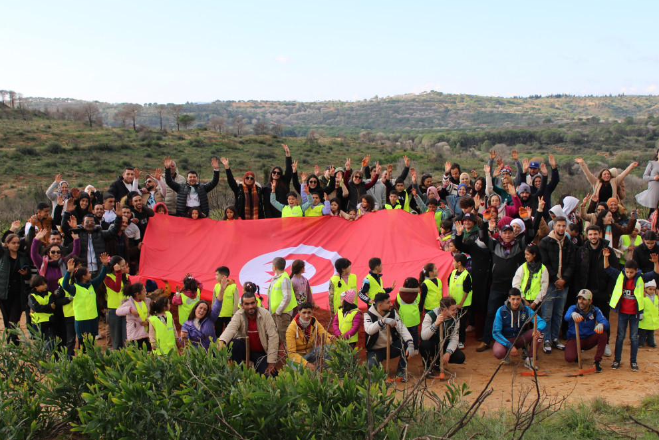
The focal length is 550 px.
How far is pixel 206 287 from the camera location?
9.84 metres

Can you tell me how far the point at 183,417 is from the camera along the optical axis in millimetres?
5133

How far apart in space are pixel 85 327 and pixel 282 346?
3.16m

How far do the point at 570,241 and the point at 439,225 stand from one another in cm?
259

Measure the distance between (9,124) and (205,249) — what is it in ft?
140

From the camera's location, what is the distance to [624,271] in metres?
8.26

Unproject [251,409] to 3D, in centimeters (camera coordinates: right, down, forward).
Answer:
(-71, 171, 493)

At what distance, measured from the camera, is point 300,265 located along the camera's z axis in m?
8.26

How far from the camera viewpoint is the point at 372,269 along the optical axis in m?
8.27

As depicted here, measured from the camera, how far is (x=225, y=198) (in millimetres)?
21199

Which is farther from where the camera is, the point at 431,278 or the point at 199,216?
the point at 199,216

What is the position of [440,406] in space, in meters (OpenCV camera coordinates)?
(1.15, 1.93, 5.67)

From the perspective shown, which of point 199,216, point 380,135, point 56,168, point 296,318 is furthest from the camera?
point 380,135

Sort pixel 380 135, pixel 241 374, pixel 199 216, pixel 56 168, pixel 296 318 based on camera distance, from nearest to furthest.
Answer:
1. pixel 241 374
2. pixel 296 318
3. pixel 199 216
4. pixel 56 168
5. pixel 380 135

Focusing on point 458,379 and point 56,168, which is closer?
point 458,379

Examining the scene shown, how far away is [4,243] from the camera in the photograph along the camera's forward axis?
30.1ft

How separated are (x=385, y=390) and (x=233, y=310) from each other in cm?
372

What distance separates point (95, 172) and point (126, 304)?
26899 millimetres

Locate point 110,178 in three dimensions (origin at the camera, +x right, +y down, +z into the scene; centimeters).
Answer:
(-1272, -242, 3156)

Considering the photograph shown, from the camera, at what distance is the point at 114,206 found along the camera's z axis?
10202 mm

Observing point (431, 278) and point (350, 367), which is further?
point (431, 278)

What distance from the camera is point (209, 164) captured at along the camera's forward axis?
116ft

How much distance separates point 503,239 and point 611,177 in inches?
129
